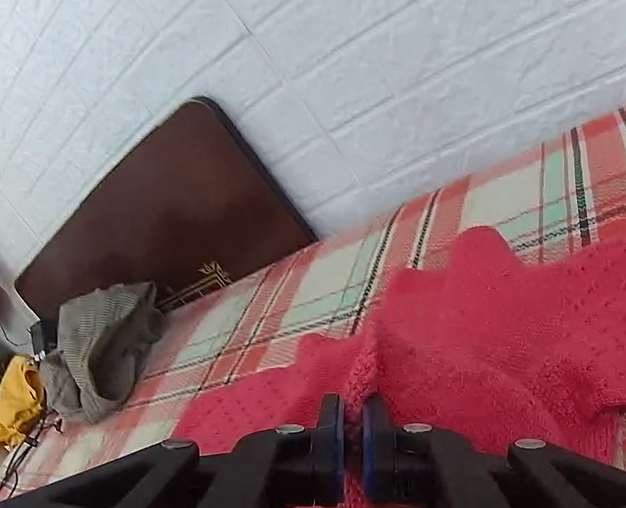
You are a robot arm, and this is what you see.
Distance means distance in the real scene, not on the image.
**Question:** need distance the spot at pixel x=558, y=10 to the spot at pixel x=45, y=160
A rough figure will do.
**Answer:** 0.83 m

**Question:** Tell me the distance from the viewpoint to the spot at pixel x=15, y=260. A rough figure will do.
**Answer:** 1.10 m

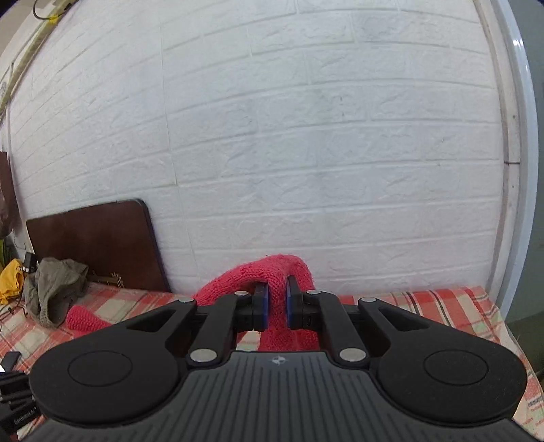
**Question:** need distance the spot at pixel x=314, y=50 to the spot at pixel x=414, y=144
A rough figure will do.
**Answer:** 0.25 m

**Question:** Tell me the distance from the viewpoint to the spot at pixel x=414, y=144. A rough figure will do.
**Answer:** 0.40 m

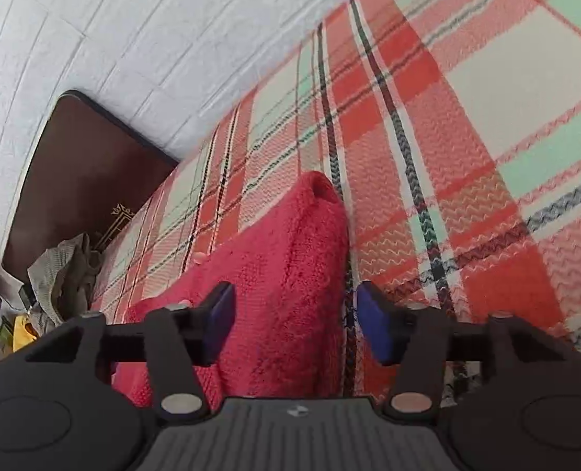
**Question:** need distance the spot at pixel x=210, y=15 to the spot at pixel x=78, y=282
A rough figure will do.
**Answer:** 0.58 m

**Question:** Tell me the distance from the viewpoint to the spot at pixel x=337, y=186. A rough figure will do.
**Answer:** 0.24 m

